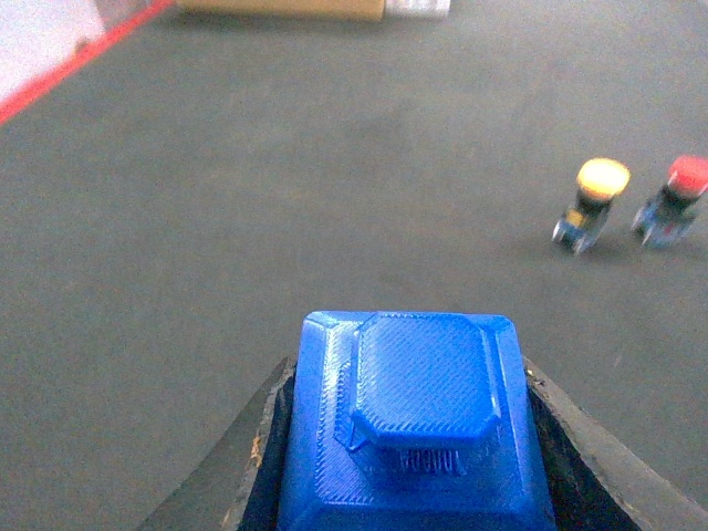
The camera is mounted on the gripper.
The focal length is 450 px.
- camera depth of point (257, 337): 37.2 cm
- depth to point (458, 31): 90.9 cm
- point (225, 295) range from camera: 40.4 cm
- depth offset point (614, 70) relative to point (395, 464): 70.8 cm
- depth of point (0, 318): 38.8 cm
